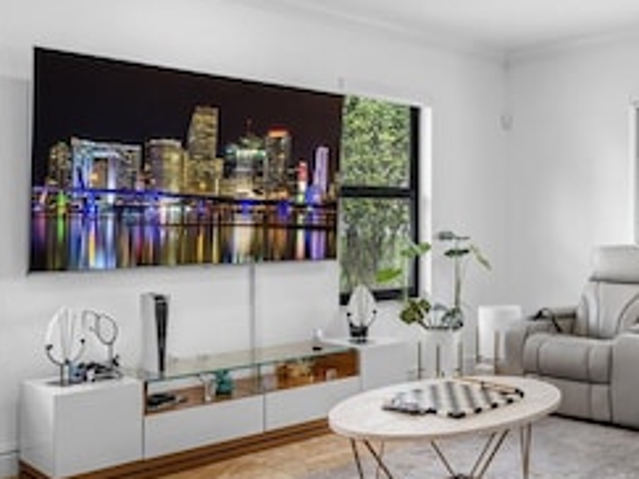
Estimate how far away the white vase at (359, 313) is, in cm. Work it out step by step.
Endpoints: (359, 284), (363, 343)
Actual size ≈ 36.3 cm
Apparent size = √((363 - 359)² + (343 - 284)²) = 59 px
Focal length ≈ 800 px
Depth = focal length · actual size / apparent size = 800 · 36.3 / 59 = 492.2 cm
